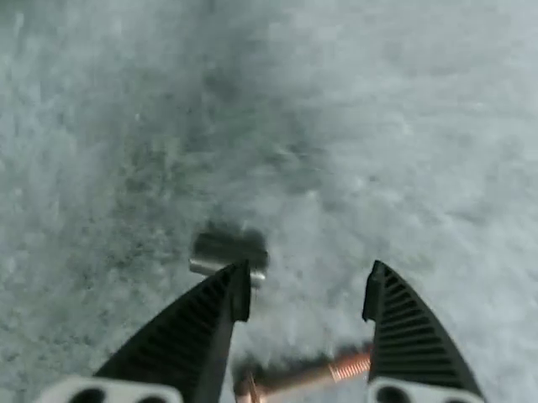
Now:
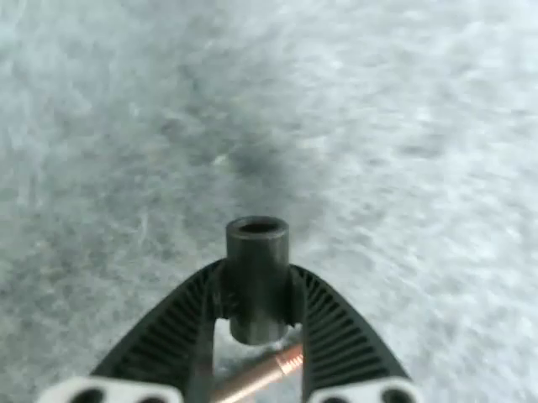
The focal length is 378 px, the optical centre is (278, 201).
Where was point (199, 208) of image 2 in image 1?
[287, 225]
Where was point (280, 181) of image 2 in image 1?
[357, 217]
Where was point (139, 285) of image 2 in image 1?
hidden
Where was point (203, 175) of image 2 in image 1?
[296, 198]
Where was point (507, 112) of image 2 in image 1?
out of view
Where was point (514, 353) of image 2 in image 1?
out of view
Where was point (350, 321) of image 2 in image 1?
on the gripper
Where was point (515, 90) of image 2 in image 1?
out of view
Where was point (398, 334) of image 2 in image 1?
hidden
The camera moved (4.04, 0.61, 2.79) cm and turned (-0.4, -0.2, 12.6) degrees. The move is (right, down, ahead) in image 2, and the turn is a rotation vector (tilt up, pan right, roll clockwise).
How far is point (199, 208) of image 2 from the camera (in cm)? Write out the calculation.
Match in image 1: (287, 225)
Lens distortion: small
Without the rotation = (287, 225) rotated by (0.4, 0.2, -12.6) degrees = (293, 220)
Shift in x = 293 - 199 = 94 px
Pixels from centre = 293 - 278 = 15 px
Depth = (focal length * move right - pixels from centre * move ahead) / shift = (378 * 4.04 - 15 * 2.79) / 94 = (1527.12 - 41.85) / 94 = 1485.27 / 94 = 15.8 cm
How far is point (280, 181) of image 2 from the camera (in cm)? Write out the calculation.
Match in image 1: (357, 217)
Lens distortion: small
Without the rotation = (357, 217) rotated by (0.4, 0.2, -12.6) degrees = (360, 197)
Shift in x = 360 - 280 = 80 px
Pixels from centre = 360 - 278 = 82 px
Depth = (focal length * move right - pixels from centre * move ahead) / shift = (378 * 4.04 - 82 * 2.79) / 80 = (1527.12 - 228.78) / 80 = 1298.34 / 80 = 16.2 cm
